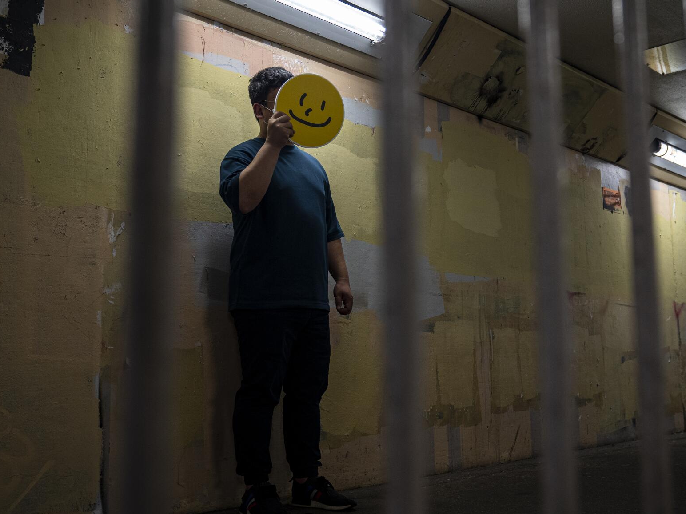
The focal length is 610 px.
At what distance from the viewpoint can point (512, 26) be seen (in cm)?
265

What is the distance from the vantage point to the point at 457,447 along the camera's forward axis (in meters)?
2.61

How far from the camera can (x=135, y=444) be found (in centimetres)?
40

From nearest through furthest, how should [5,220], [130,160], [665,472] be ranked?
[130,160] < [665,472] < [5,220]

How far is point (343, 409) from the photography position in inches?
88.1

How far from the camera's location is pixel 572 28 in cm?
268

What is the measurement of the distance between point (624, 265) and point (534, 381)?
1.12 meters

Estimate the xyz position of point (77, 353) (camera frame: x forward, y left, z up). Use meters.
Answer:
(1.70, 0.72, -0.26)

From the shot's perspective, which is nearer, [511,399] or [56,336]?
[56,336]

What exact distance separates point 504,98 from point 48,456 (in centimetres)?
241

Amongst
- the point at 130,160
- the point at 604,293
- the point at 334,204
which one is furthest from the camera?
the point at 604,293

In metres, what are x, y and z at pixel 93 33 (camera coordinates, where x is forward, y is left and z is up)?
(1.82, 0.73, 0.65)

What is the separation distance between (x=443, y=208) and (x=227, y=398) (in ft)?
4.21

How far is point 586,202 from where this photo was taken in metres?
3.43

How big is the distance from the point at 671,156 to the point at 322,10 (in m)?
2.76

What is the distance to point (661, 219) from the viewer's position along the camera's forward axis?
397 cm

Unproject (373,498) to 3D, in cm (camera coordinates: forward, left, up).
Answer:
(205, -11, -82)

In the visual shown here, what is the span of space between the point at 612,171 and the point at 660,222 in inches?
24.8

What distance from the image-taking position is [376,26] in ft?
7.58

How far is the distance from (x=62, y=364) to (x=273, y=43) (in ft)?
4.25

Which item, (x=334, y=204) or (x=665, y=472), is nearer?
(x=665, y=472)

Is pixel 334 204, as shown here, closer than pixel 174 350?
No

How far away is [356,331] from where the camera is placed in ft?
7.60
